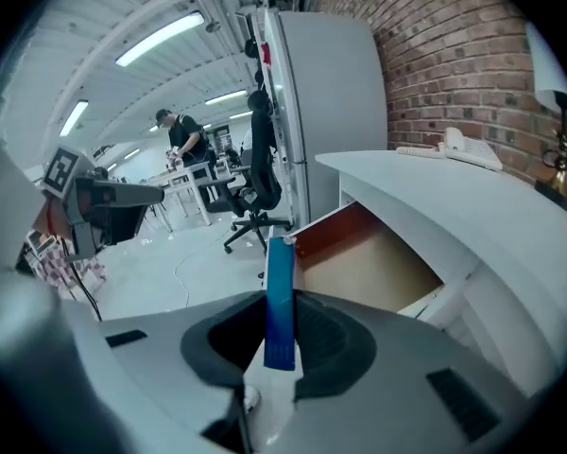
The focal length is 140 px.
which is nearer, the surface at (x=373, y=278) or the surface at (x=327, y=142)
The surface at (x=373, y=278)
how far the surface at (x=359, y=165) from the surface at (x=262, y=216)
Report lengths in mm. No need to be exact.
~1353 millimetres
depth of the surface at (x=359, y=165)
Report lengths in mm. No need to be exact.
~186 millimetres
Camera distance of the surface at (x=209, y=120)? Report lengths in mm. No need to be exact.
~3642 millimetres
